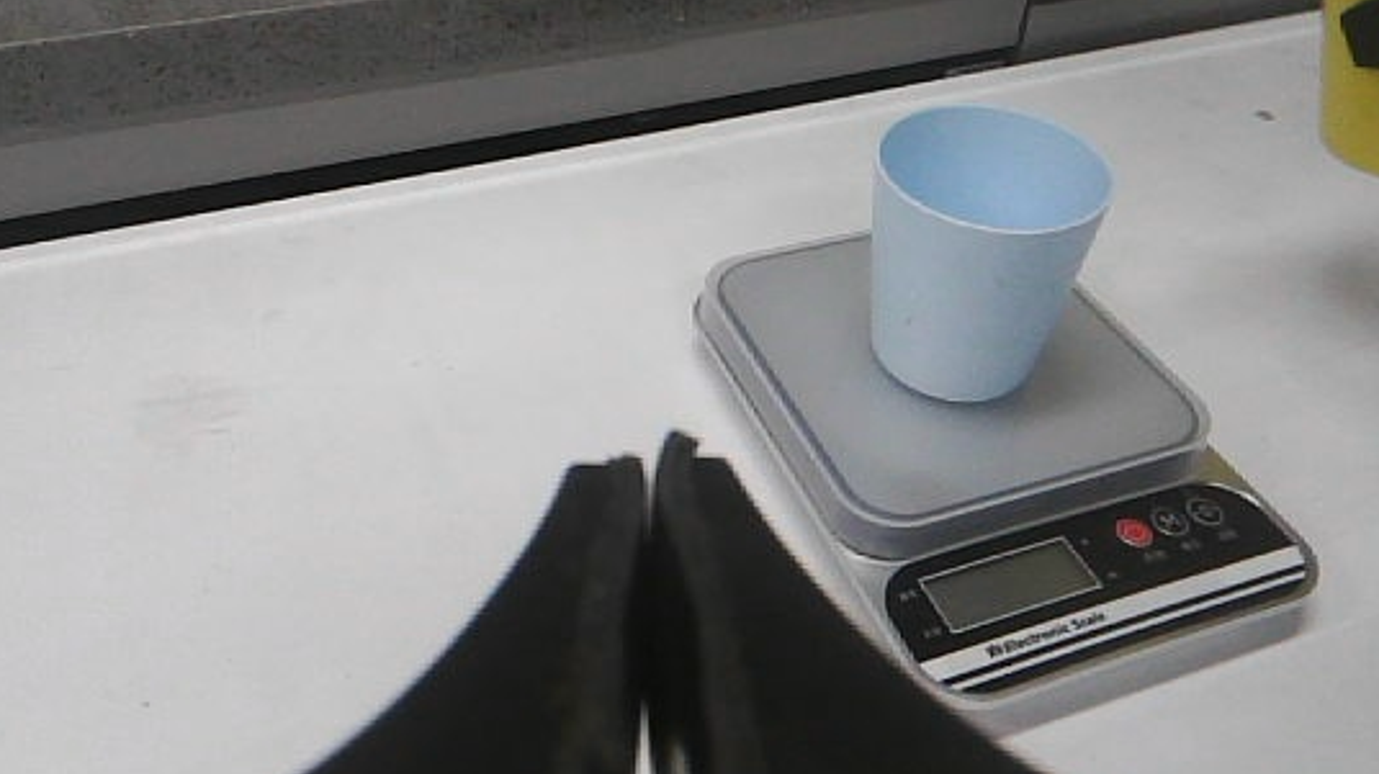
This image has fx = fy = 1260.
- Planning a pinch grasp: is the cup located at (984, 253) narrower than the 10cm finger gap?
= yes
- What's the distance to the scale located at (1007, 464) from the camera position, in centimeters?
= 41.7
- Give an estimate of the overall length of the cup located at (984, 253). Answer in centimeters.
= 10.1
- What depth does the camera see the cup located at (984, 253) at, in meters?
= 0.388
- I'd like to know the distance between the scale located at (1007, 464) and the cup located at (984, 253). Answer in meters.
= 0.077
